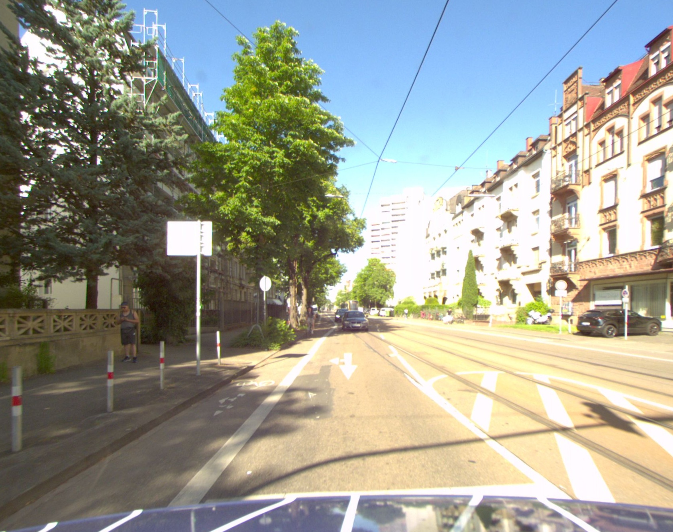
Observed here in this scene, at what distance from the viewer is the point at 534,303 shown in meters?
30.1

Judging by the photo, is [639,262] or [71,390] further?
[639,262]

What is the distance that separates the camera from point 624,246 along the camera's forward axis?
23.4 m

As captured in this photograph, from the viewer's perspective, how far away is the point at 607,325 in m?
18.0

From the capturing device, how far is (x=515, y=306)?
36469 mm

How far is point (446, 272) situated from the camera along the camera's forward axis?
5848 cm

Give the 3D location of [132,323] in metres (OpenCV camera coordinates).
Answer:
(-5.51, 1.60, 10.05)

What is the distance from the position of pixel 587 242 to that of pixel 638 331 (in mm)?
10547

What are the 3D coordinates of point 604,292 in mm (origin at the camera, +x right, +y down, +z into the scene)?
(19149, 1871, 24722)

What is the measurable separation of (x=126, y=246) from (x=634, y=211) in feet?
92.2

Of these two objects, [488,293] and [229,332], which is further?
[488,293]

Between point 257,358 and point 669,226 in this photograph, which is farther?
point 669,226

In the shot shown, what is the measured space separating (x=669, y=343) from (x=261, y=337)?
1819 centimetres

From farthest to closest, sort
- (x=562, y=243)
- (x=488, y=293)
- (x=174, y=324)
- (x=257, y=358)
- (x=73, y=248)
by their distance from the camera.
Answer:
(x=488, y=293) → (x=562, y=243) → (x=174, y=324) → (x=257, y=358) → (x=73, y=248)

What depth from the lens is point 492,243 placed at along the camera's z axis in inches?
1692

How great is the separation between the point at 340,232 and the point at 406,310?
26.4 metres

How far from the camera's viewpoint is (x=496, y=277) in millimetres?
41333

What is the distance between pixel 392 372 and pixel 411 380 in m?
1.32

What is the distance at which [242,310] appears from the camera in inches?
1087

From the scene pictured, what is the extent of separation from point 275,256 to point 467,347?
9.31 meters

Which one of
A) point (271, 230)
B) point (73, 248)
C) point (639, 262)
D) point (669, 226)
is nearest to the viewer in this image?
point (73, 248)

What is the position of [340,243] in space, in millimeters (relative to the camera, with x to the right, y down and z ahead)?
(465, -1943, 33911)

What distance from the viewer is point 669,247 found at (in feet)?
66.1
